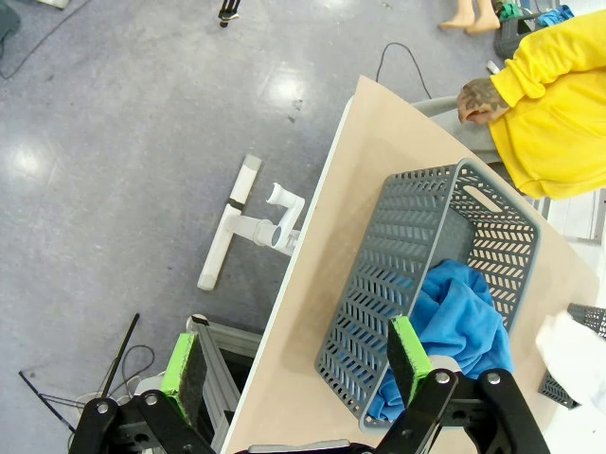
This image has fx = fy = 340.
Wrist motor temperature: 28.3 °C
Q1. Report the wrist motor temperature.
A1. The wrist motor temperature is 28.3 °C.

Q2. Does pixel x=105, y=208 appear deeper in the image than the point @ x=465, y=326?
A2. Yes

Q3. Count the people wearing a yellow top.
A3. one

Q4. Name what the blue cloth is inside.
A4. a grey plastic basket

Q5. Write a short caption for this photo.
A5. Robot gripper over a laundry basket

